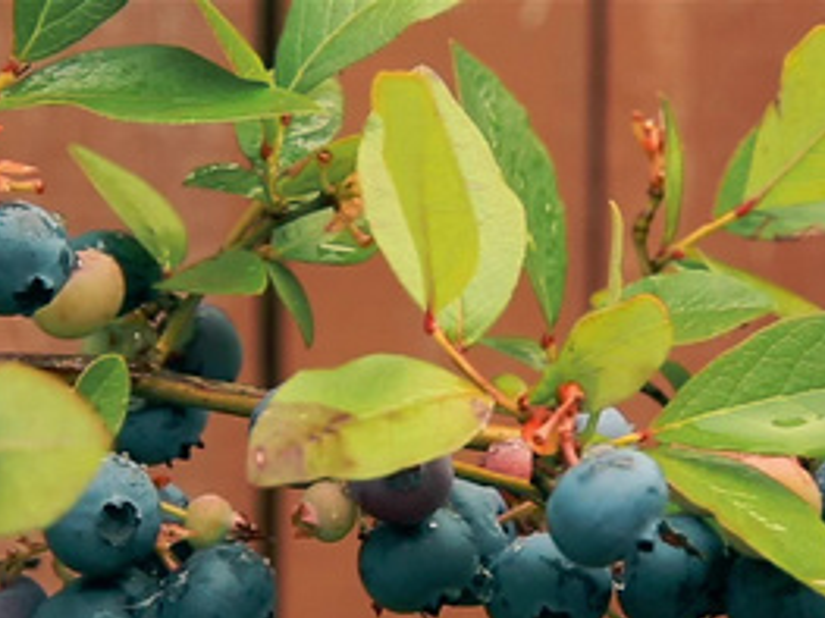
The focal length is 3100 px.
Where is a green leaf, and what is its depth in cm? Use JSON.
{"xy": [149, 89], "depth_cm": 36.9}
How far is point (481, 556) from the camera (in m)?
0.372
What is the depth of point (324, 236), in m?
0.404
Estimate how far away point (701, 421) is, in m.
0.346
